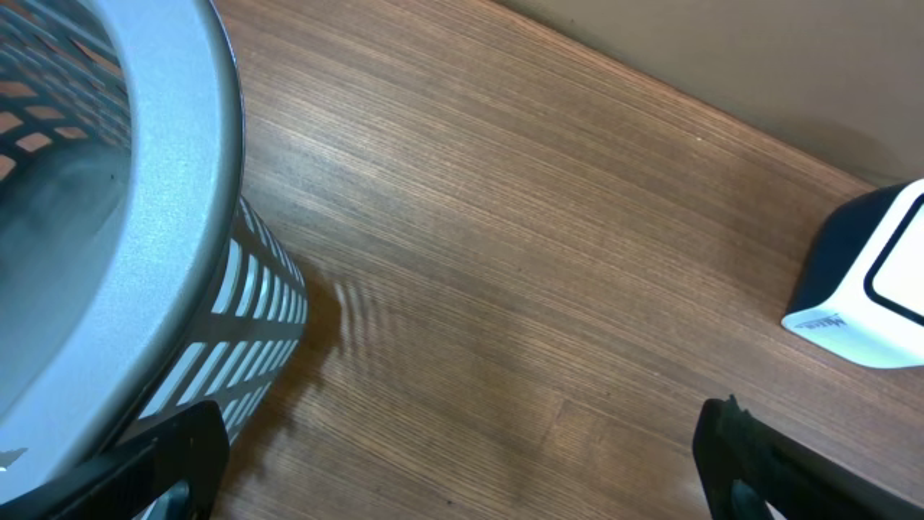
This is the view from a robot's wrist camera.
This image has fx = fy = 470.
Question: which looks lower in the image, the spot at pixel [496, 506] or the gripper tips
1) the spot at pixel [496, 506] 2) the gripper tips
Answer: 1

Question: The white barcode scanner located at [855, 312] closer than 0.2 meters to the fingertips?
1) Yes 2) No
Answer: 2

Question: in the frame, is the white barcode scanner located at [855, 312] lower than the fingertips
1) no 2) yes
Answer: 1

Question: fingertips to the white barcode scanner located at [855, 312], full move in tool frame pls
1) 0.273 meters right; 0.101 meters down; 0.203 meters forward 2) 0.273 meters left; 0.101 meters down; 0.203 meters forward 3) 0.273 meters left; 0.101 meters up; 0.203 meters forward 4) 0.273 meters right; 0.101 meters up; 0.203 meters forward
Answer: 1

